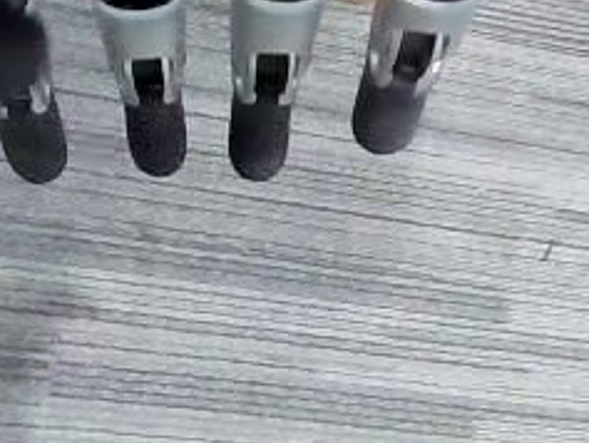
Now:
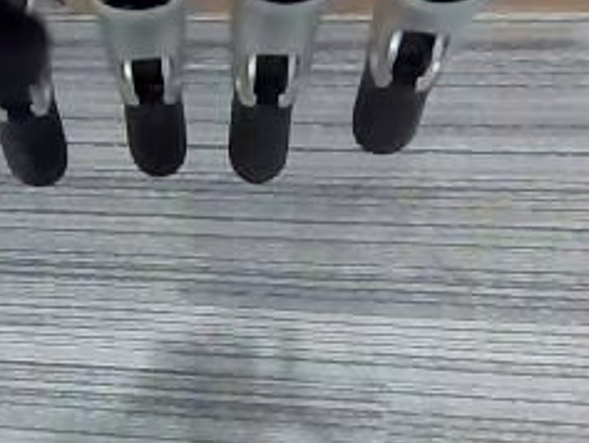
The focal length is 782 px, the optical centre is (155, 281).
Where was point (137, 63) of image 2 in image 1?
on the gripper
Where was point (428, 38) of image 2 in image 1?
on the gripper
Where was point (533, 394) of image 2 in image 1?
[197, 350]
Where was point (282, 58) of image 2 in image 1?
on the gripper
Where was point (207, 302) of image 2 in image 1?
out of view
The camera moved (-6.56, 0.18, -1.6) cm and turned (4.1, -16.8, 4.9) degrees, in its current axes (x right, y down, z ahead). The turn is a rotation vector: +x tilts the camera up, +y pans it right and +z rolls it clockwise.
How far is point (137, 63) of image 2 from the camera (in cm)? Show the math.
Same point in image 1: it moves with the camera, so can't triangulate
Depth ~ 14.9 cm
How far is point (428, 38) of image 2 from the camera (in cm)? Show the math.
Same point in image 1: it moves with the camera, so can't triangulate
Depth ~ 13.7 cm
